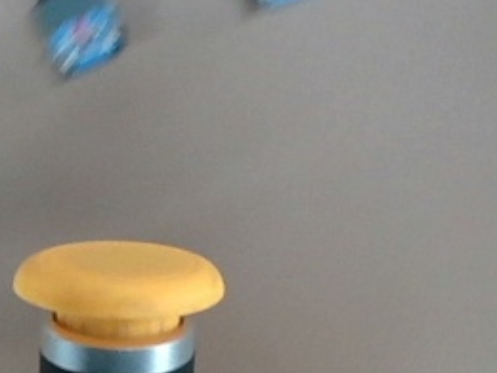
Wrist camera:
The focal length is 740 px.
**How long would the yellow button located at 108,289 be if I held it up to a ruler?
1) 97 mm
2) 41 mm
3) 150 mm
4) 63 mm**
2)

